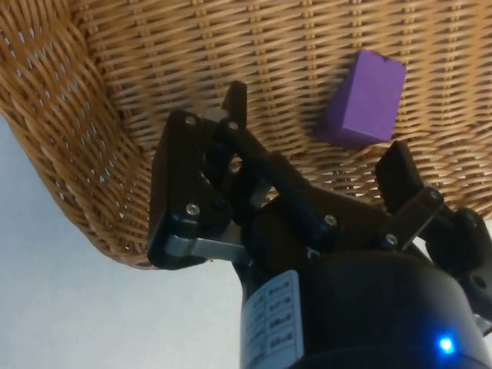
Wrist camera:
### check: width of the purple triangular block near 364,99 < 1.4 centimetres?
no

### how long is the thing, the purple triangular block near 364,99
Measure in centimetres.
It's 5.5 centimetres long.

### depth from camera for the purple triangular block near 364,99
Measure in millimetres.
The depth is 249 millimetres.

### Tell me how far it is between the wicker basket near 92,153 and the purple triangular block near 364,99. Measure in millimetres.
Looks like 148 millimetres.

